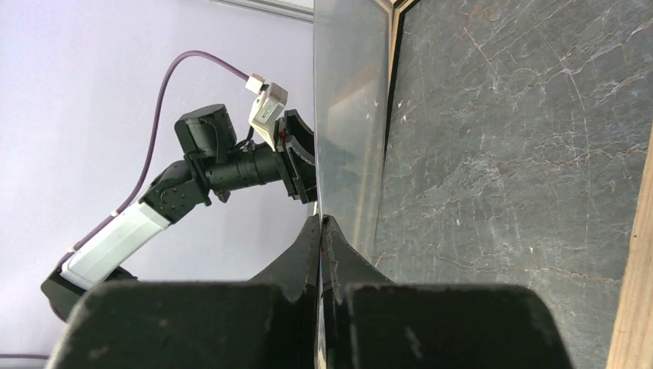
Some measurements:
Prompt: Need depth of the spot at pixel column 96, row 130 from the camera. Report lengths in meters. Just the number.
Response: 0.835

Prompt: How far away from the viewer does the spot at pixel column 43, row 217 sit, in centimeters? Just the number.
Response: 81.6

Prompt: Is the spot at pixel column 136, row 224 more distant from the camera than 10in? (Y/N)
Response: Y

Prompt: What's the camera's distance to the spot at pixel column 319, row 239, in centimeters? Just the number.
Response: 11.2

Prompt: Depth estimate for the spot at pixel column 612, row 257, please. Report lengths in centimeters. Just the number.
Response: 15.7

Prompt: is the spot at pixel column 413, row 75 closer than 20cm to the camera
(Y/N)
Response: N

